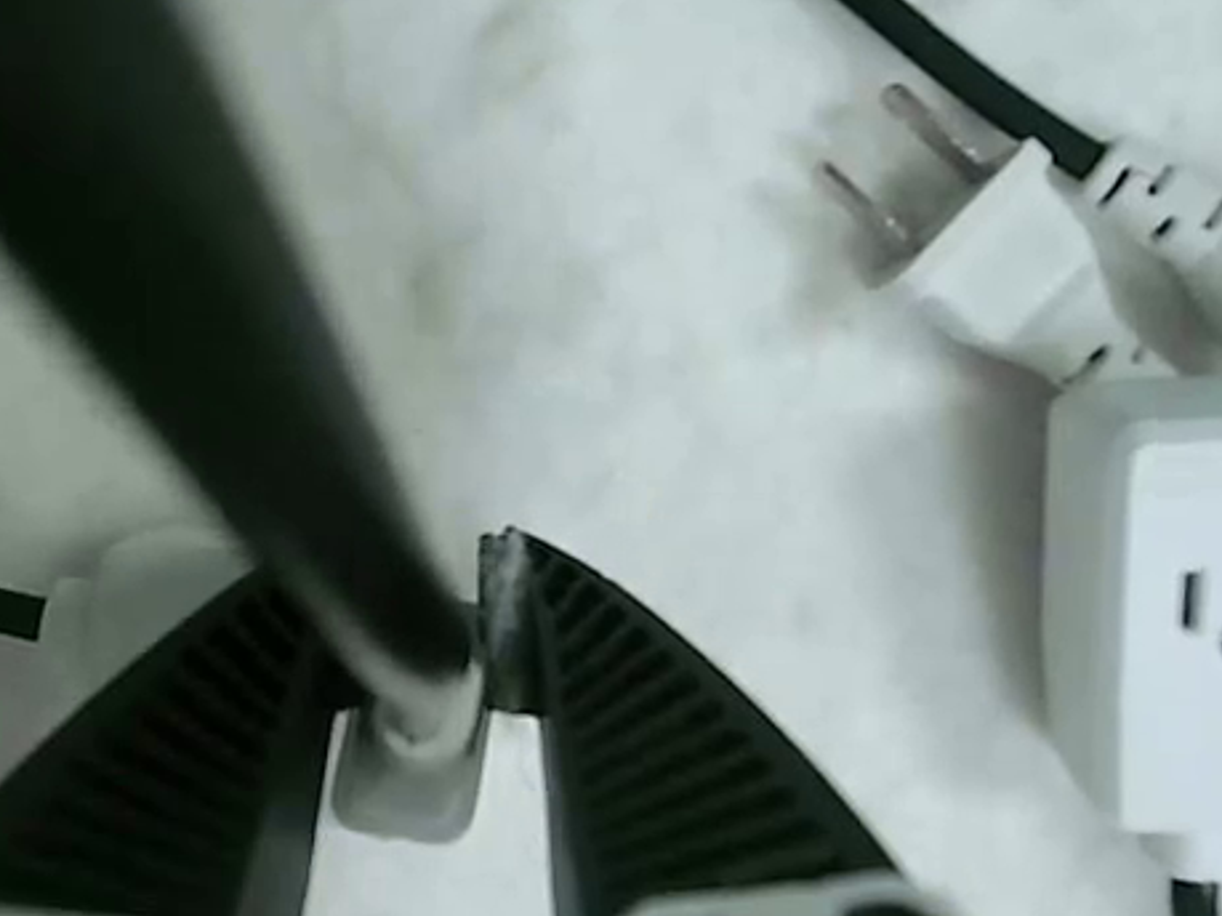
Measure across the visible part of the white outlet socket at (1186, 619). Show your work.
Real span ≈ 5.0 cm
Endpoints: (1186, 382), (1186, 832)
Span in pixels = 832 − 382 = 450 px
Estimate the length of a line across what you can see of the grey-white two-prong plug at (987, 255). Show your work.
Real span ≈ 2.0 cm
Endpoints: (908, 302), (1068, 207)
Span in pixels = √((1068 − 908)² + (302 − 207)²) = 186 px
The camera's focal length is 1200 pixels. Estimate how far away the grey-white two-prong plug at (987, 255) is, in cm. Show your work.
Depth = focal length × real span / span in pixels = 1200 × 2.0 / 186 = 12.9 cm
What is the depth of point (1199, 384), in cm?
13.0
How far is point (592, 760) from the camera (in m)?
0.10
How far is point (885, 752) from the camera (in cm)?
15.1
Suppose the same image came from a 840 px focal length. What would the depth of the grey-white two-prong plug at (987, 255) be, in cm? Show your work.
Depth = focal length × real span / span in pixels = 840 × 2.0 / 186 = 9.0 cm
